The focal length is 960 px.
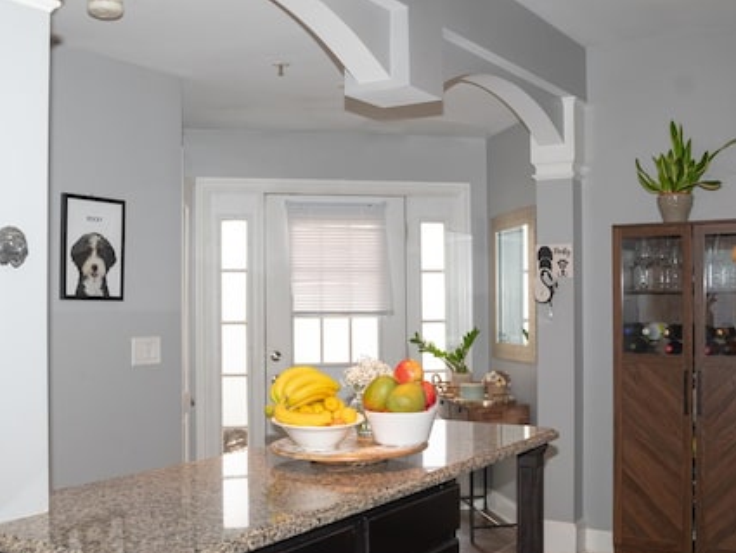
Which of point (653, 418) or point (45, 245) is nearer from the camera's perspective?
point (45, 245)

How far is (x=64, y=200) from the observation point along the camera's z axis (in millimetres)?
4322

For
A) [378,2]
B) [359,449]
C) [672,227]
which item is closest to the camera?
[359,449]

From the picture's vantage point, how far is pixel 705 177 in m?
5.09

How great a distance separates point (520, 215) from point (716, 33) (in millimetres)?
1658

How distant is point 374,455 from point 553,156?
3.08 m

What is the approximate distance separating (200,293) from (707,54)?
345 cm

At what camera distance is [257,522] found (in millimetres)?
2090

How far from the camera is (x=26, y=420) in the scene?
2174mm

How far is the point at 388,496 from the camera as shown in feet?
8.01

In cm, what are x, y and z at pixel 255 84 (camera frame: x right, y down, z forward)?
(-62, -107, 530)

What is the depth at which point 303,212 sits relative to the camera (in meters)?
6.72

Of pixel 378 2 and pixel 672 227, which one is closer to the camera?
pixel 378 2

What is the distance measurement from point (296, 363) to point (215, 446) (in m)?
0.80

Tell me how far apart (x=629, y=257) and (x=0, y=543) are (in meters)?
3.64

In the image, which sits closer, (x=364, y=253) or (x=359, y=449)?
(x=359, y=449)

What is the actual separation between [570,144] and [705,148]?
27.2 inches

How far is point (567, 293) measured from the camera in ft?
17.4

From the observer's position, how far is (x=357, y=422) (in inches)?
107

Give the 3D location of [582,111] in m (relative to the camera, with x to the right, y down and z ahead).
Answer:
(1.20, -0.92, 5.41)

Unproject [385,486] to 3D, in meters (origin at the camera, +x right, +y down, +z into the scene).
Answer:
(0.04, 0.54, 2.50)

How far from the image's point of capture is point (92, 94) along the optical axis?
177 inches

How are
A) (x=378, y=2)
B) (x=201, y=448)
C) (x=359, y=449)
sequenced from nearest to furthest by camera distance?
(x=359, y=449)
(x=378, y=2)
(x=201, y=448)
